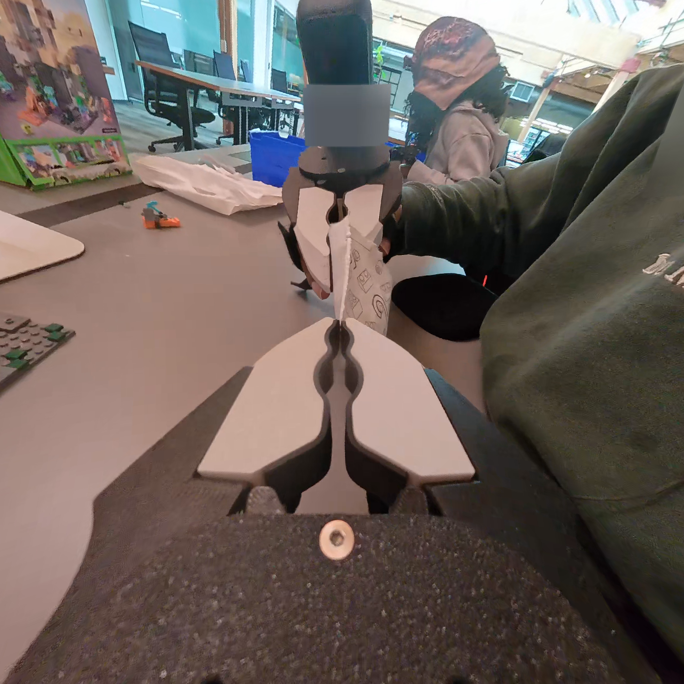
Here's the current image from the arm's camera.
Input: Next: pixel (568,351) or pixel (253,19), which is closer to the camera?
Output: Pixel (568,351).
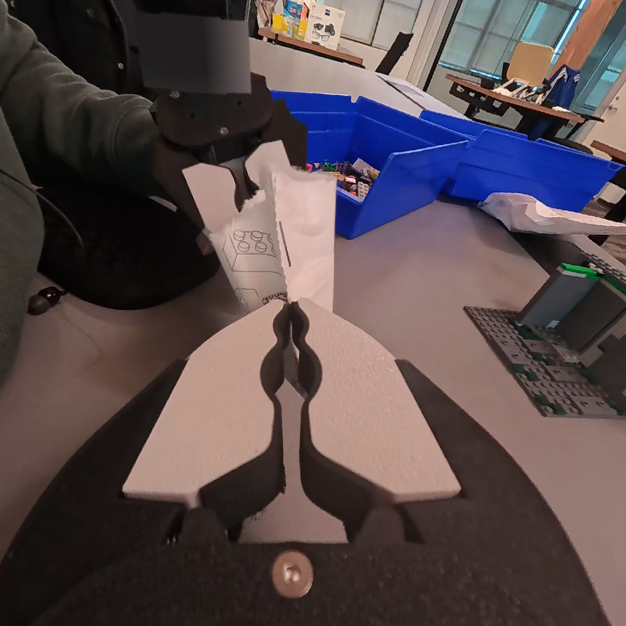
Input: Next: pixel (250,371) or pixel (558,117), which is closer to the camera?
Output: Pixel (250,371).
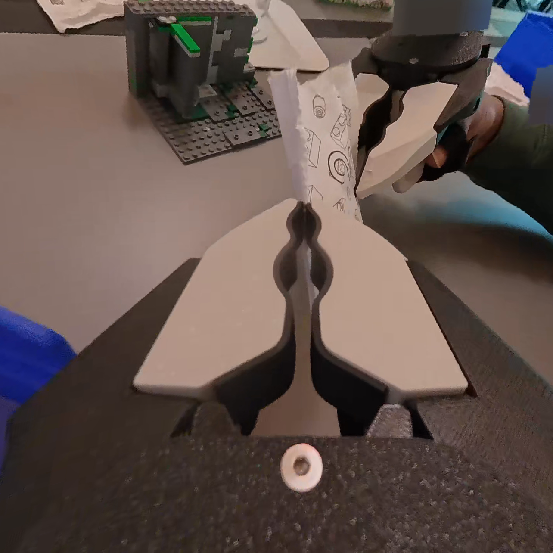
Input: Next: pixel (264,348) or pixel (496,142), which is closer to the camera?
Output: Pixel (264,348).
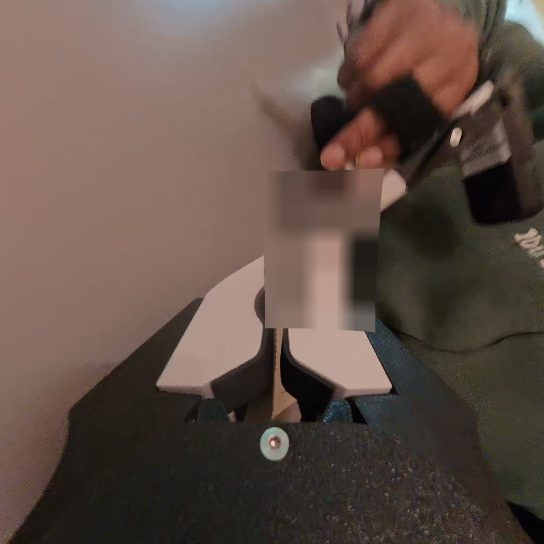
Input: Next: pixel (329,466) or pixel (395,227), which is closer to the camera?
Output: Pixel (329,466).
